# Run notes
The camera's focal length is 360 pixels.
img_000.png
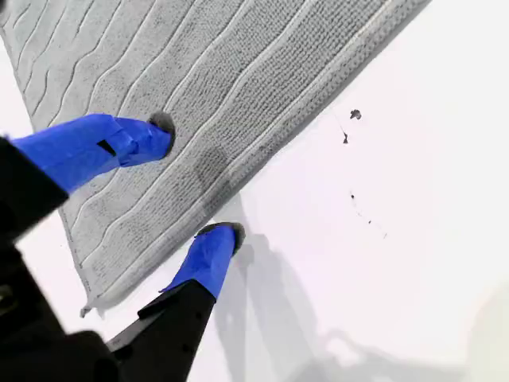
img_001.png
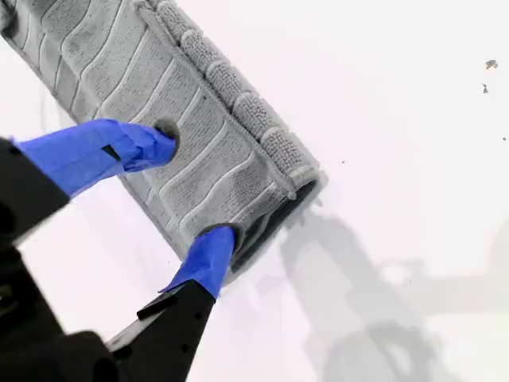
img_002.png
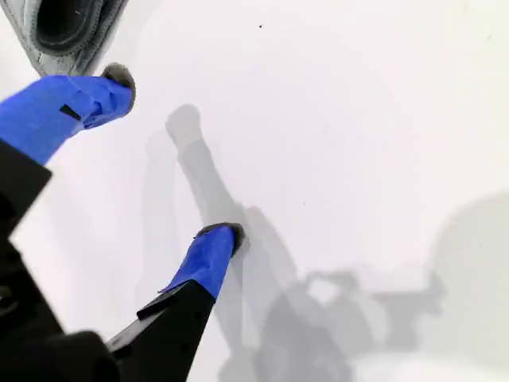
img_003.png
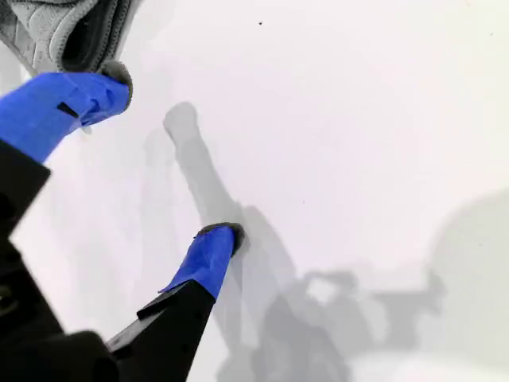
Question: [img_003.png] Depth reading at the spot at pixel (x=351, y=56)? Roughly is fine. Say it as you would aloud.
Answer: Eleven centimetres

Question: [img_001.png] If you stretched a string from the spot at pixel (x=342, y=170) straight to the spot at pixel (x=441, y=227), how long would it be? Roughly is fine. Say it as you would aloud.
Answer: Five centimetres

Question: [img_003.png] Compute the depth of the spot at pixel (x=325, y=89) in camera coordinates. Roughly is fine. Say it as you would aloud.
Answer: Twelve centimetres

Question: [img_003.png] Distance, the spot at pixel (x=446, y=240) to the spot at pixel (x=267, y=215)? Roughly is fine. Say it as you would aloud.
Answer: Six centimetres

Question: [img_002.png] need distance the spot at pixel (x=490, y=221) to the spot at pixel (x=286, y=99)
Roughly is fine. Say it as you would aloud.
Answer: Seven centimetres

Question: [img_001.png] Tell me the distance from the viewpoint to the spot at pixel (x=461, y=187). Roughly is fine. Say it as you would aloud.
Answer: Fourteen centimetres

